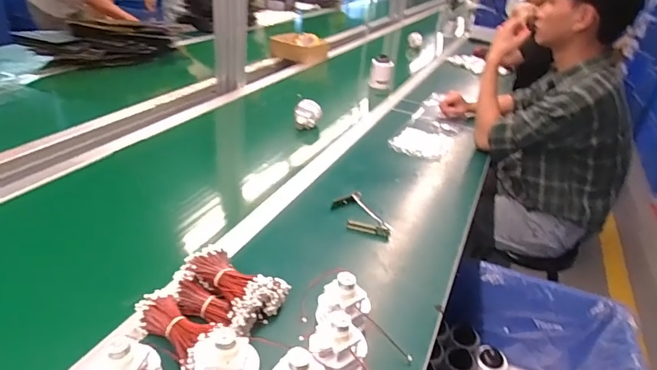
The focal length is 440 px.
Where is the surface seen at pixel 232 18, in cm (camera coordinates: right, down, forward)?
(-29.9, -51.8, 136.3)

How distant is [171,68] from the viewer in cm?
184.4

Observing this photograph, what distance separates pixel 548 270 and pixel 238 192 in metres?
1.200

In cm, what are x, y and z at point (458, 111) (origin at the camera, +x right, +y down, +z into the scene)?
(43.9, -24.8, 147.7)

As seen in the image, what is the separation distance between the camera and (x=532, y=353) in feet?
3.730

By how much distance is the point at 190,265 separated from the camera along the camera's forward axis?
0.611m

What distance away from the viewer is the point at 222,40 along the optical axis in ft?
4.629

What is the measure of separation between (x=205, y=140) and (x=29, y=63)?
61.1 cm

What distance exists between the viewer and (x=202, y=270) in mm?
611

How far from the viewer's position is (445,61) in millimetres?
2246

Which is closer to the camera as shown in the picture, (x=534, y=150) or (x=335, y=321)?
(x=335, y=321)

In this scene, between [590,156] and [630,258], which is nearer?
[590,156]

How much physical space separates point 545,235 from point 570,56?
527 mm

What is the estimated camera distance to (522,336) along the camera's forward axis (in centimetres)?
111.7

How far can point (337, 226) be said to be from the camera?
888mm

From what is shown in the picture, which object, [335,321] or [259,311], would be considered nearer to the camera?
[335,321]

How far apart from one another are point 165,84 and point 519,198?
1.443 meters

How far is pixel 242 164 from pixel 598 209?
47.71 inches

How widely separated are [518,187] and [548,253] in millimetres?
222

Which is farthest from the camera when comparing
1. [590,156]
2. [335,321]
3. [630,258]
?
[630,258]

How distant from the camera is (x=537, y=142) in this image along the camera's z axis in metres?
1.202

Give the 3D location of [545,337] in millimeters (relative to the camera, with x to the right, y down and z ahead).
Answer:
(544, 381, 1093)

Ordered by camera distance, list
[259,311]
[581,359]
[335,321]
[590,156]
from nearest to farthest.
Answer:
1. [335,321]
2. [259,311]
3. [581,359]
4. [590,156]
